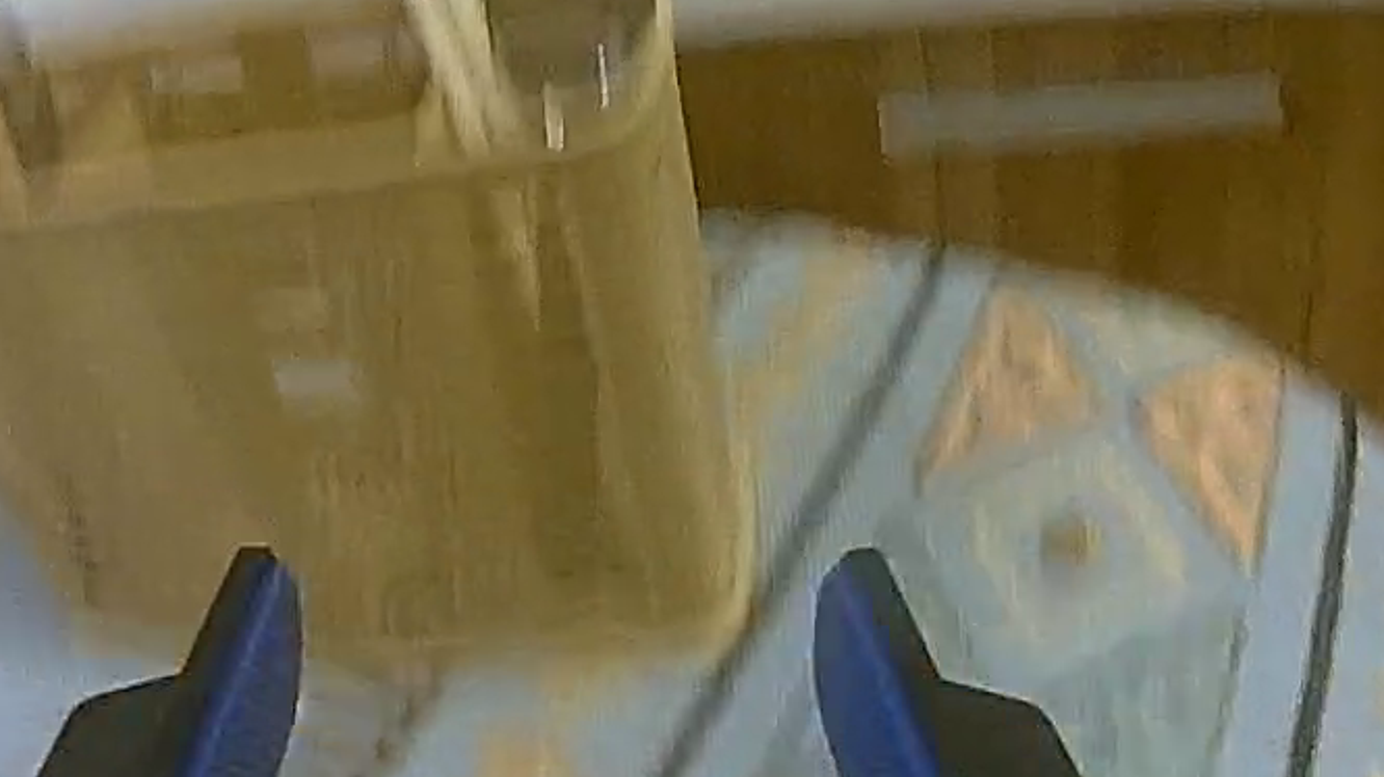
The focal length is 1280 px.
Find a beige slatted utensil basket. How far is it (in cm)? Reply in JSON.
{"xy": [256, 304], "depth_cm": 23.6}
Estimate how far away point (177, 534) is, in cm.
28.5
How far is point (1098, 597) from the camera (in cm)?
27.4
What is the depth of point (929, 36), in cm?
40.4
